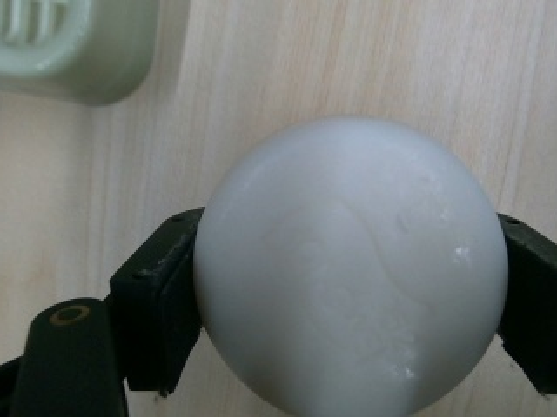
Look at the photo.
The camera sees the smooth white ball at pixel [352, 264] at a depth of sixty-seven millimetres.
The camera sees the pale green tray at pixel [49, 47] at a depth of one hundred one millimetres.
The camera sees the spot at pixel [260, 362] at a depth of seventy-three millimetres.
